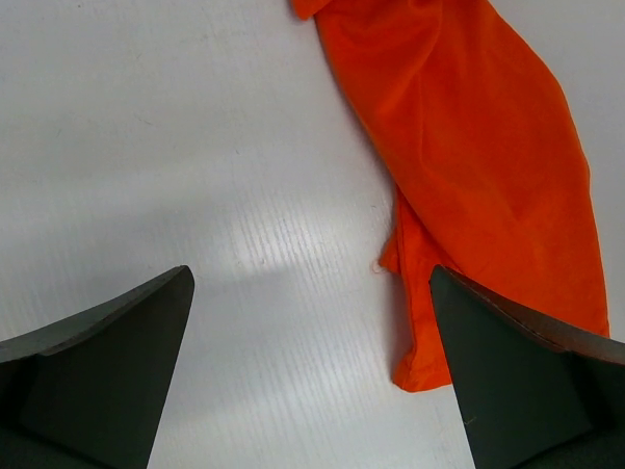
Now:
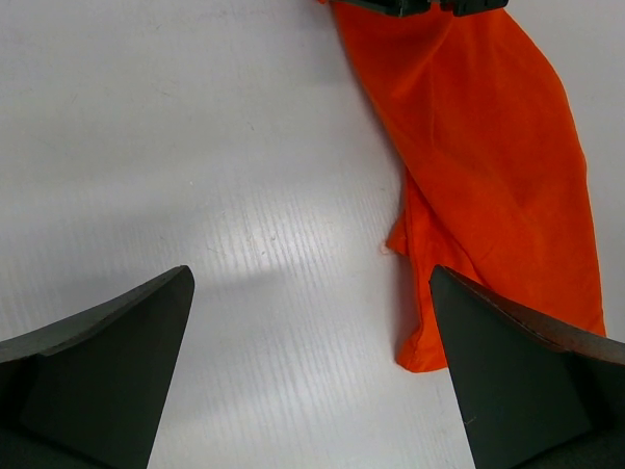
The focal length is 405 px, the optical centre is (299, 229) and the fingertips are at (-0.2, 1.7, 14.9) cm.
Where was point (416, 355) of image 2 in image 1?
[411, 375]
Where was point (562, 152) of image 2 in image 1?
[561, 160]
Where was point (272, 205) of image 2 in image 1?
[266, 214]
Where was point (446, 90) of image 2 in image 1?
[436, 104]
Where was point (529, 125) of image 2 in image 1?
[526, 133]
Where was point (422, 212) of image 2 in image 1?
[414, 229]
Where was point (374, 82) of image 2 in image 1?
[361, 99]
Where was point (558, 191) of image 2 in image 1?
[559, 201]
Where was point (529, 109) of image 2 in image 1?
[526, 117]
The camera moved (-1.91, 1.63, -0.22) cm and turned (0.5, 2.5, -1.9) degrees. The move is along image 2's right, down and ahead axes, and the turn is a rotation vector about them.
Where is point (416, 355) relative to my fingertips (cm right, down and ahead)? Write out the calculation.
Same point in image 1: (411, 375)
Lens distortion: small
Corrected for the turn = (411, 375) rotated by (-0.5, -2.5, 1.9) degrees = (388, 381)
Parallax in x = 388 - 416 = -28 px
Pixels from centre = 388 - 299 = 89 px
Depth = (focal length * move right - pixels from centre * move ahead) / parallax = (405 * (-1.91) - 89 * (-0.22)) / (-28) = (-773.55 - (-19.58)) / (-28) = -753.97 / (-28) = 26.9 cm
Right of the camera = (x - centre x) * depth / focal length = (416 - 299) * 26.9 / 405 = 7.8 cm
Down from the camera = (y - centre y) * depth / focal length = (355 - 229) * 26.9 / 405 = 8.4 cm
From the fingertips = (right, down, depth) - fingertips = (7.8, 8.4, 26.9) - (-0.2, 1.7, 14.9) = (8.0, 6.7, 12.0) cm
Between the fingers? no
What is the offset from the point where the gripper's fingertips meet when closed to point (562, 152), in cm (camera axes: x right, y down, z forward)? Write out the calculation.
Same point in image 1: (561, 160)
Lens distortion: small
Corrected for the turn = (561, 160) rotated by (-0.5, -2.5, 1.9) degrees = (538, 174)
Parallax in x = 538 - 562 = -24 px
Pixels from centre = 538 - 299 = 239 px
Depth = (focal length * move right - pixels from centre * move ahead) / parallax = (405 * (-1.91) - 239 * (-0.22)) / (-24) = (-773.55 - (-52.58)) / (-24) = -720.97 / (-24) = 30.0 cm
Right of the camera ~ 20.1 cm
Down from the camera ~ -5.9 cm
From the fingertips = (right, down, depth) - fingertips = (20.1, -5.9, 30.0) - (-0.2, 1.7, 14.9) = (20.3, -7.6, 15.1) cm
Between the fingers? no
